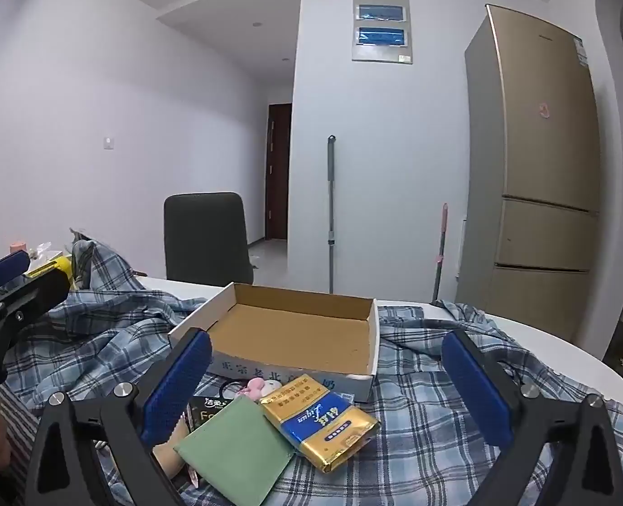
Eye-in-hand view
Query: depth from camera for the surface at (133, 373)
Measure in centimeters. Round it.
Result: roughly 27 centimeters
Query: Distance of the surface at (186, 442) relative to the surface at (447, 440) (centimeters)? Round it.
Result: roughly 23 centimeters
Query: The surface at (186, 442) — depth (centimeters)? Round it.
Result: roughly 16 centimeters
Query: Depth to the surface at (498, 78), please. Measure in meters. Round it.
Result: roughly 0.72 meters
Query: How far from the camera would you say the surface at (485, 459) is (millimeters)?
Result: roughly 160 millimeters
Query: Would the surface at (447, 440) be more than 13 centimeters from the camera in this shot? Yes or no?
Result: yes
